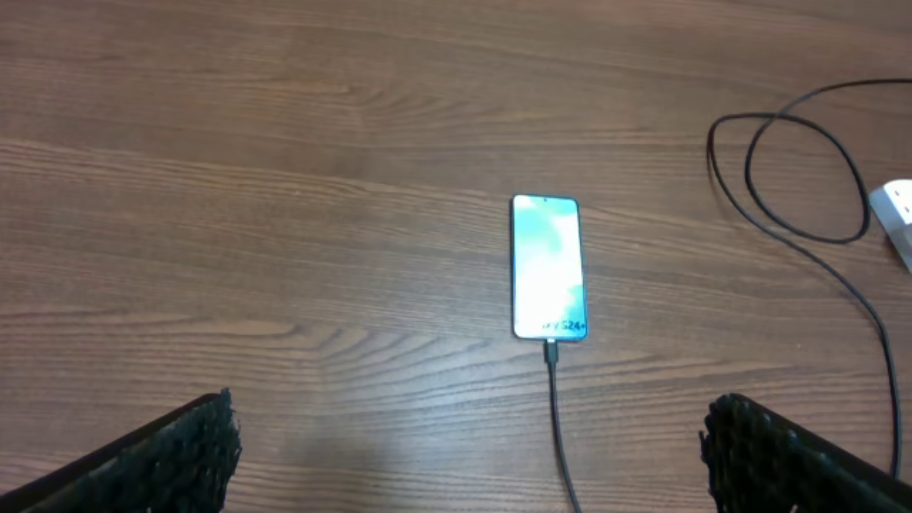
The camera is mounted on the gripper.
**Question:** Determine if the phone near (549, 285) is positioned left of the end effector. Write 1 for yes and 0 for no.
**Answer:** 0

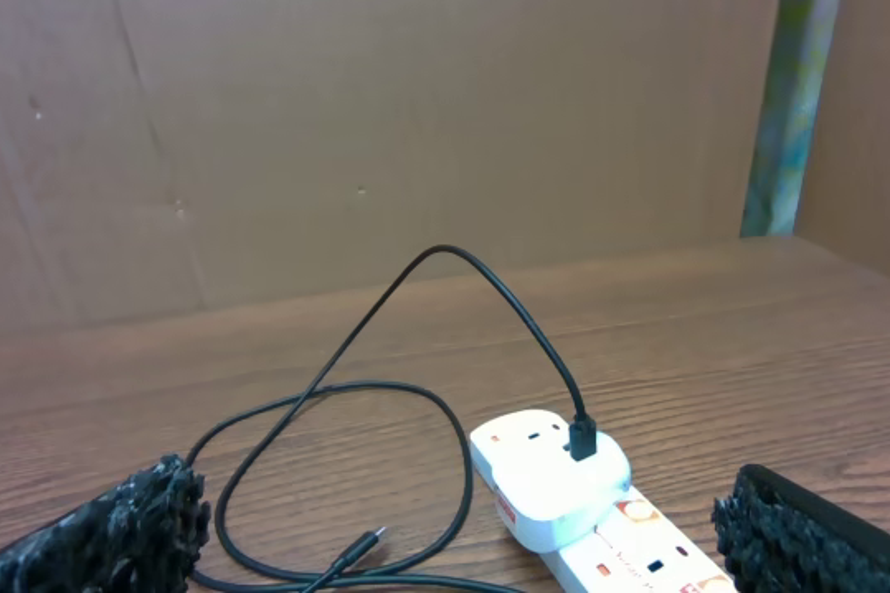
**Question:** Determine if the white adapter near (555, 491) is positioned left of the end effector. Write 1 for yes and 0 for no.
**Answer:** 0

